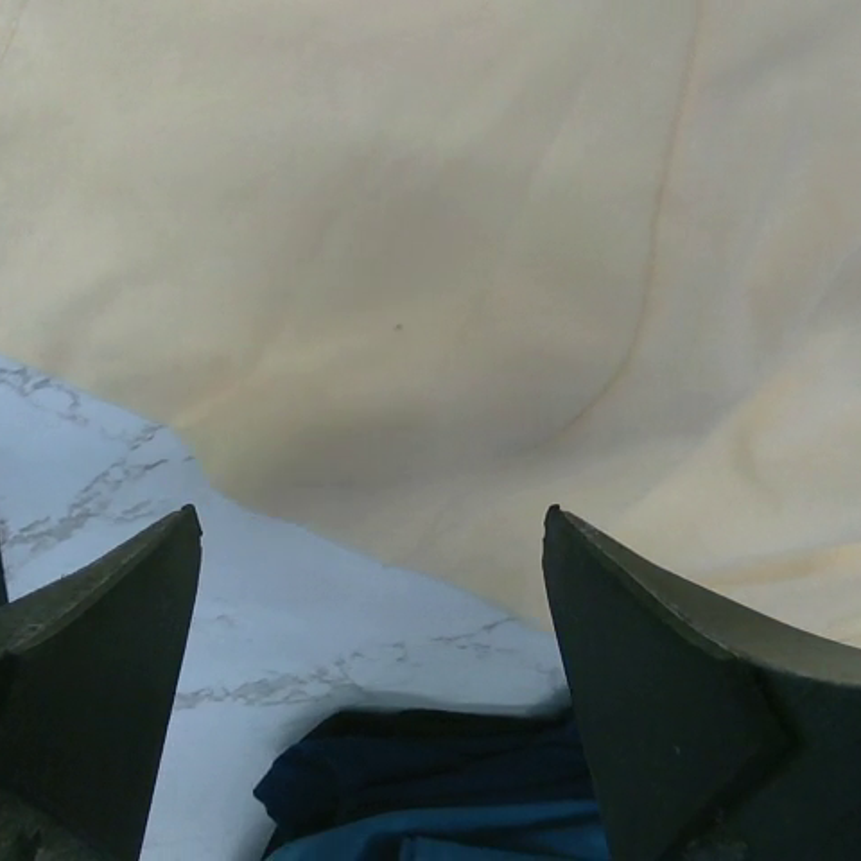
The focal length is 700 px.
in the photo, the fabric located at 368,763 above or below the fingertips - below
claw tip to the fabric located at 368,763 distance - 14.8 centimeters
